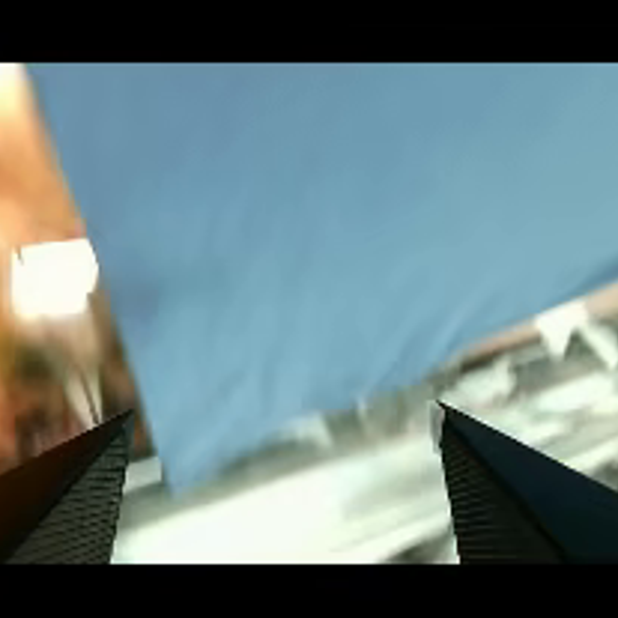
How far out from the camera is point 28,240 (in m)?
0.216

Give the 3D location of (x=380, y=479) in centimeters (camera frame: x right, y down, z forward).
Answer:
(4.6, 11.1, 46.6)

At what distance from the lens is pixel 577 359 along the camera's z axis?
47.7 cm

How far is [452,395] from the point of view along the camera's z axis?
1.394 ft

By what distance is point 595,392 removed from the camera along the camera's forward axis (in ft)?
1.690

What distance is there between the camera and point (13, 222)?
20.9cm

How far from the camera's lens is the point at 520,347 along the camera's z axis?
1.390 feet

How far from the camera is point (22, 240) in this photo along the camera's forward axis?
216 millimetres

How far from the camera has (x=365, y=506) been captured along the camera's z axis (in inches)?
19.16

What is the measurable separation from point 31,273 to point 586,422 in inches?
18.09

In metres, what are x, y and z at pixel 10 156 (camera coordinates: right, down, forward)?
(-0.081, -0.042, 0.193)

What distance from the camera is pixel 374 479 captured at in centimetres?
46.1

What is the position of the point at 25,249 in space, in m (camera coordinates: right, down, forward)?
(-0.087, -0.018, 0.218)
